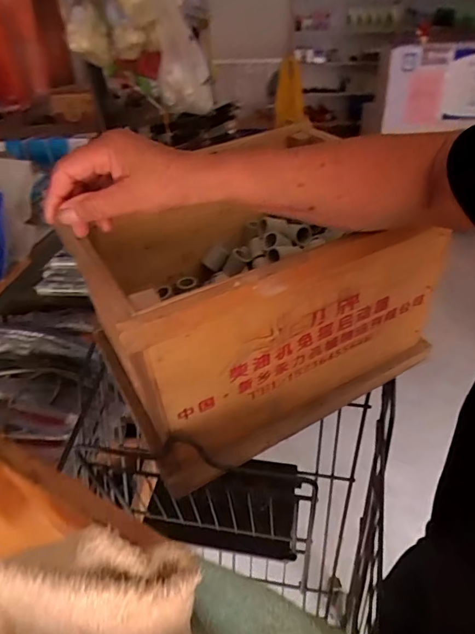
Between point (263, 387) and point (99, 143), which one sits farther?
point (263, 387)

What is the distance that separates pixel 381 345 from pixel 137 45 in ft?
2.540

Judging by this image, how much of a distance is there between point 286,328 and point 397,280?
0.155 m

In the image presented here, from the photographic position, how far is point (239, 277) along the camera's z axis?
36.6cm

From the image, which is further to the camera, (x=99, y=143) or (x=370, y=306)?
(x=370, y=306)

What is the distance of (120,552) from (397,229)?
0.351m

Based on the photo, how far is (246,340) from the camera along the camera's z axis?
1.380ft

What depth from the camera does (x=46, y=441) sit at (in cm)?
92.3

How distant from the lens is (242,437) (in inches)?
19.79

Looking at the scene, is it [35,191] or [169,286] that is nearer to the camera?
[169,286]

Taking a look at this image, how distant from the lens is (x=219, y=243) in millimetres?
667

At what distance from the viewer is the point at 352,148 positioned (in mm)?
354

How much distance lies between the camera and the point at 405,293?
525 mm

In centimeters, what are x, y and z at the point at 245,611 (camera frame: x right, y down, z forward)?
(0.5, 17.6, 25.9)

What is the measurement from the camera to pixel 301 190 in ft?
1.168

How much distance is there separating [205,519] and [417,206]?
1.796ft

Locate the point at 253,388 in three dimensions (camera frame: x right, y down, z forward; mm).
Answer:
(17, 77, 468)

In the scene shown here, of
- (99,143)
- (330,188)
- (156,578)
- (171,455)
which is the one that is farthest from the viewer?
(171,455)

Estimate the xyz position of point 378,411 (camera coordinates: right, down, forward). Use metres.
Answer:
(0.224, 0.150, 0.687)

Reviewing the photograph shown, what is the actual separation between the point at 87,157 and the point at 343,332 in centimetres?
32.5

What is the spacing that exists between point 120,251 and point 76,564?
465 mm

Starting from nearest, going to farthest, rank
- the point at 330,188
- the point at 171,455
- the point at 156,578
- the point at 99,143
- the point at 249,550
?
the point at 156,578 → the point at 99,143 → the point at 330,188 → the point at 171,455 → the point at 249,550

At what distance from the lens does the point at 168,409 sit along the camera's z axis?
16.71 inches
